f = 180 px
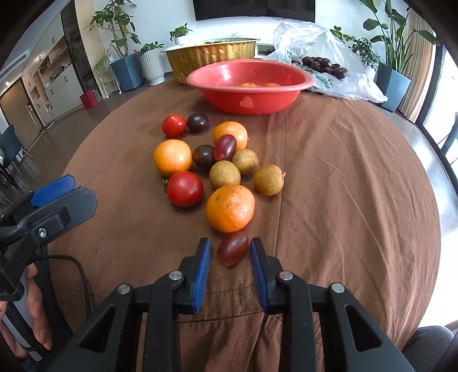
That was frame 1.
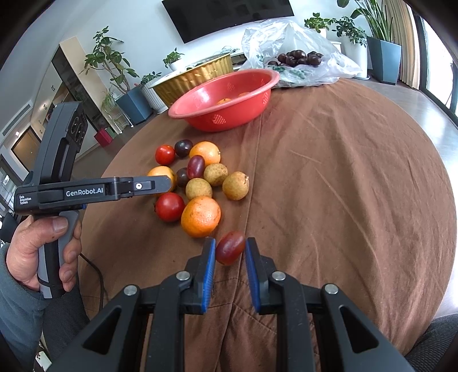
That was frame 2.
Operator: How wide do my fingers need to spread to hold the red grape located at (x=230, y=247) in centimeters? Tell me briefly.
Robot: Close to 1.9 centimetres.
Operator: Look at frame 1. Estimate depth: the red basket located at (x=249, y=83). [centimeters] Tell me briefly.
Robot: Close to 23.0 centimetres.
